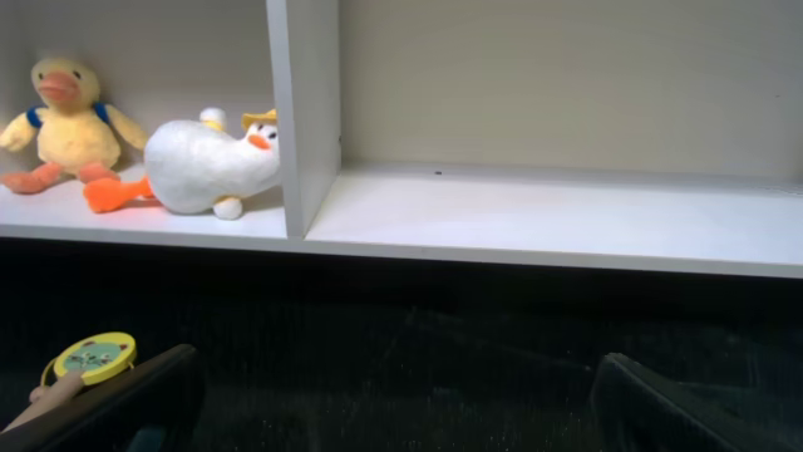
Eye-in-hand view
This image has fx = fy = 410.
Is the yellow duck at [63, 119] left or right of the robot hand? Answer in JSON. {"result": "left"}
